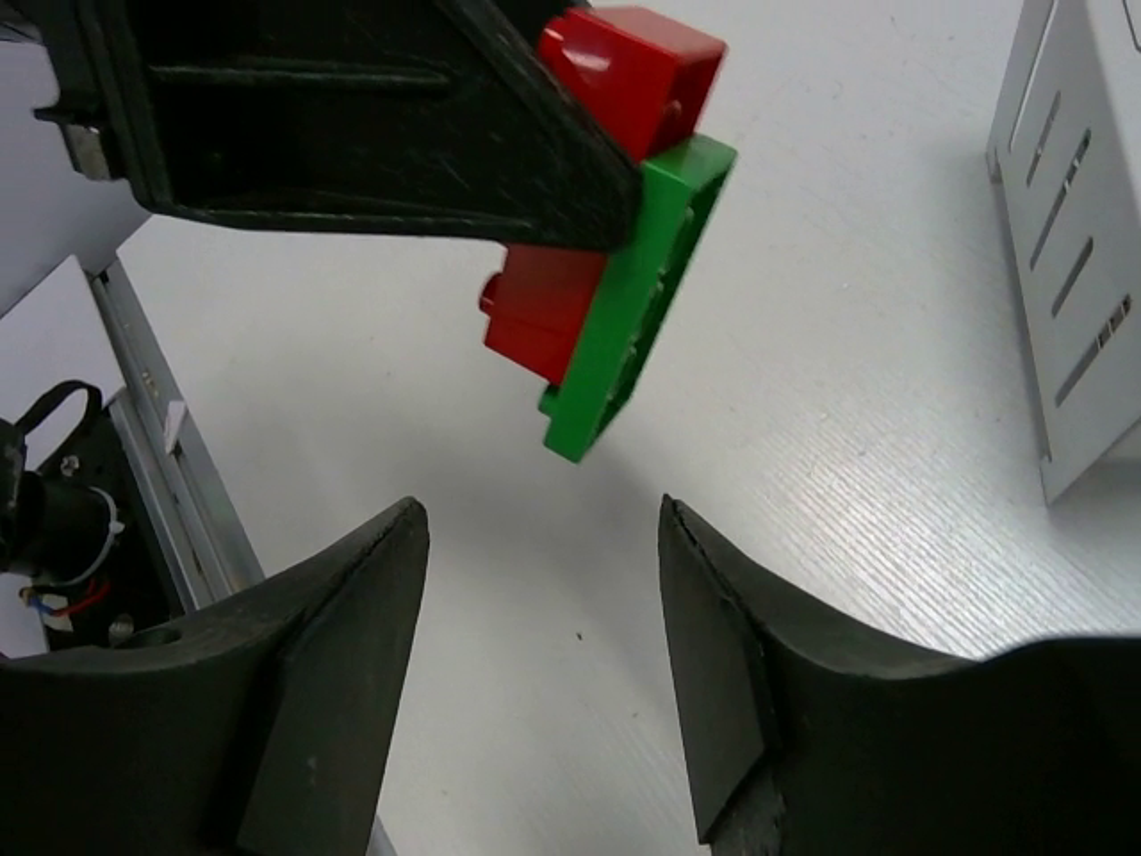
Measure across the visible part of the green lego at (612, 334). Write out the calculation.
True size ≈ 6.7 cm
Endpoints: (560, 454), (700, 135)
Size in pixels = √((700 − 560)² + (454 − 135)²) = 348 px
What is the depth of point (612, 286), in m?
0.12
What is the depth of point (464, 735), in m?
0.34
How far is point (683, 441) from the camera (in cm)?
35.6
